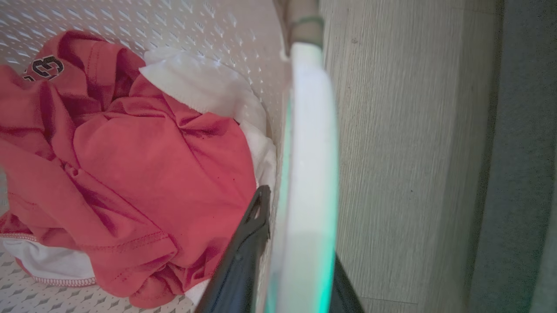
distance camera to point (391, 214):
21.8 centimeters
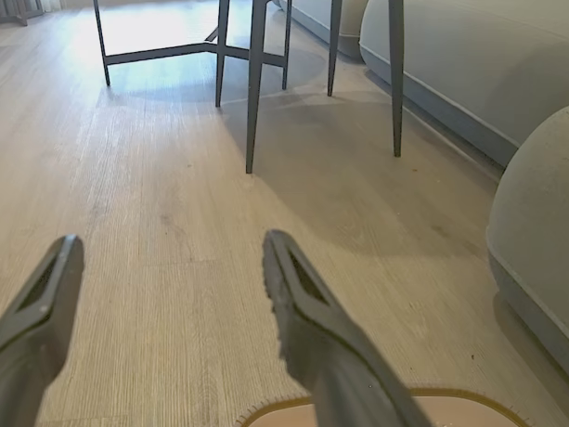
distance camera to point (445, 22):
127.3 centimeters
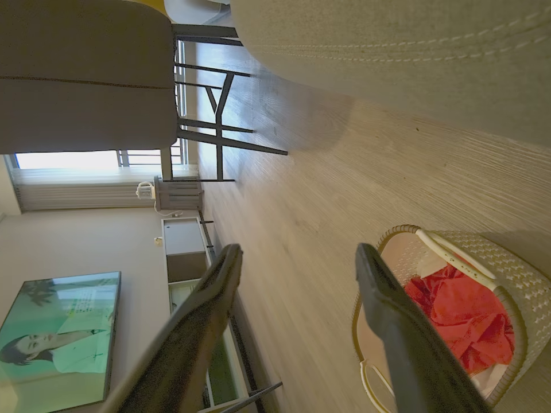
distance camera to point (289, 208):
118.3 centimeters
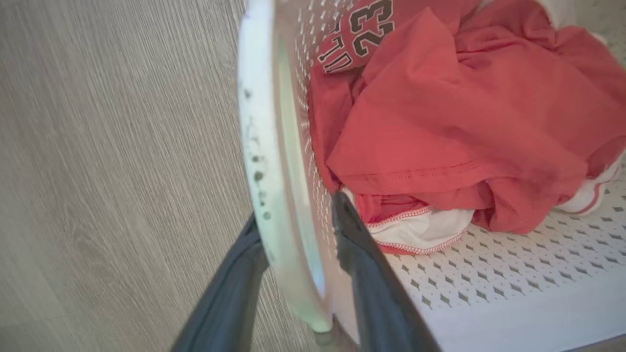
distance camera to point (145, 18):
20.8 centimeters
